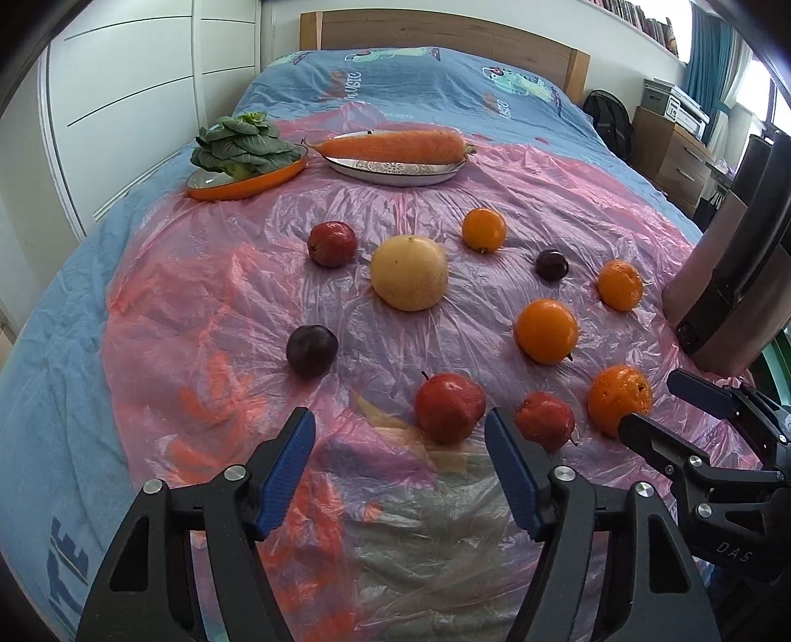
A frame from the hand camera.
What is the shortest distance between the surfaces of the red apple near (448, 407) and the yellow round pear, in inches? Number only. 2.2
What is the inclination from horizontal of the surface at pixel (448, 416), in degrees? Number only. 39
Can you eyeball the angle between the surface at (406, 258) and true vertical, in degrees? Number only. 59
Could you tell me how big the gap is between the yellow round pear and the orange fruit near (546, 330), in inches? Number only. 1.9
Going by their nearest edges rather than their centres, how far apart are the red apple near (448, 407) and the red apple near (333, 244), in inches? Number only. 4.3
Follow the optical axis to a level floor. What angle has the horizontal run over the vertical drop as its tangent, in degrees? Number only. 41
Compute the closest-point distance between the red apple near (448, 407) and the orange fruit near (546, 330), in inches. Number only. 2.0
